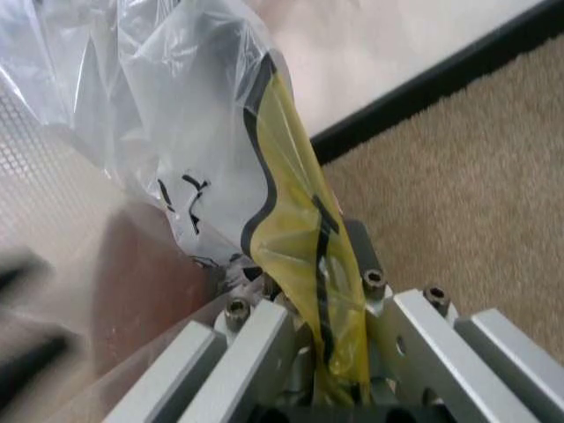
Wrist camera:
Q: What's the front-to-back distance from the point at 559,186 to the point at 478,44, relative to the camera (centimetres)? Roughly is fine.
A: Just about 5 centimeters.
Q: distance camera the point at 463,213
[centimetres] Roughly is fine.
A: About 36 centimeters.
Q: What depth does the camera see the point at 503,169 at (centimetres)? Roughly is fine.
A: The point at 503,169 sits about 35 centimeters away.
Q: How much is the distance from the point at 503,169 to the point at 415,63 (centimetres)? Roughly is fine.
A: About 15 centimeters apart.
